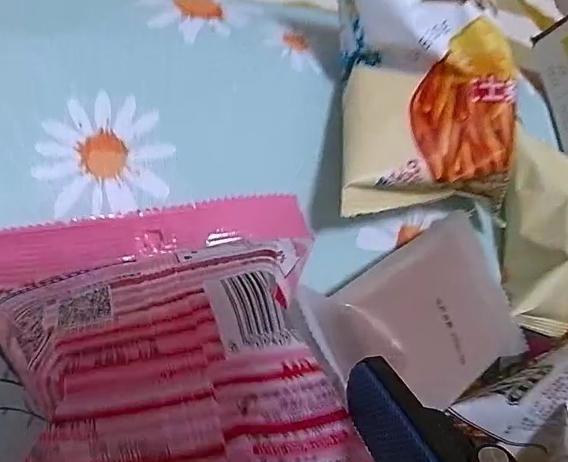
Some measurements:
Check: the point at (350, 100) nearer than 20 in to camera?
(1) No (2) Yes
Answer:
(2) Yes
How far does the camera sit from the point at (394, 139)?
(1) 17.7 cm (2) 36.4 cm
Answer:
(1) 17.7 cm
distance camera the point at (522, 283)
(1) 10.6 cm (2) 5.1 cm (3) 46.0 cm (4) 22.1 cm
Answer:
(4) 22.1 cm
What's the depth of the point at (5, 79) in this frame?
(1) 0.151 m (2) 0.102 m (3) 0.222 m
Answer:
(1) 0.151 m
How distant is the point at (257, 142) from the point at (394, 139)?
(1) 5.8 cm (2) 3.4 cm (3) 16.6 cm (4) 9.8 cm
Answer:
(1) 5.8 cm
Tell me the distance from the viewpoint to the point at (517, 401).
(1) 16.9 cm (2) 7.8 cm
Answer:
(1) 16.9 cm
